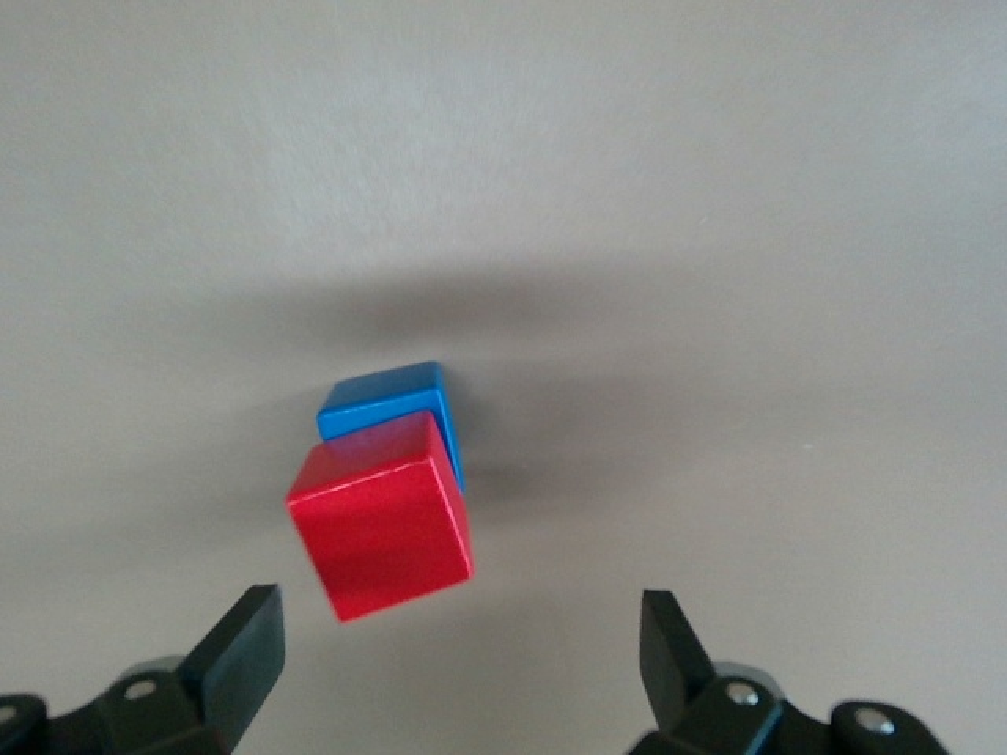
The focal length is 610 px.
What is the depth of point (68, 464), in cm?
27.3
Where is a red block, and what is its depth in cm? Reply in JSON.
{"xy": [375, 504], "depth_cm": 19.2}
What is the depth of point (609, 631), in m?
0.331
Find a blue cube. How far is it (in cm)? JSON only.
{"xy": [362, 401], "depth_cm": 23.7}
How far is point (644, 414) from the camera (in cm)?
30.1
